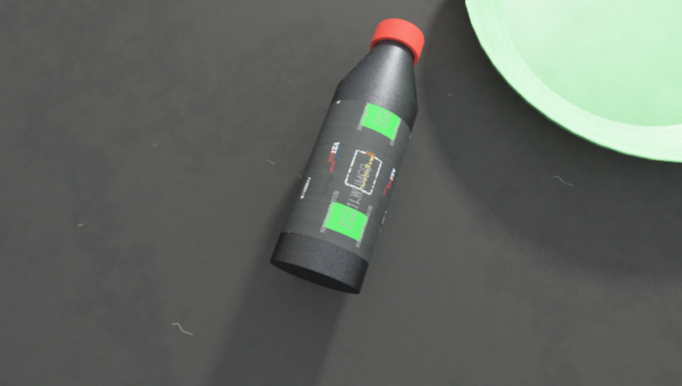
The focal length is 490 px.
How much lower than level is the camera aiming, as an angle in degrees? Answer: 72°
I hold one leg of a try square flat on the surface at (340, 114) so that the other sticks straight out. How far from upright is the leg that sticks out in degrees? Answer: 35°
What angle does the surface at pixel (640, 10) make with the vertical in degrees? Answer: 90°
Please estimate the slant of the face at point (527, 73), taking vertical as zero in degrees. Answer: 67°
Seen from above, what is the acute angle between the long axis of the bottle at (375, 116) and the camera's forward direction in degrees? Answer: 17°
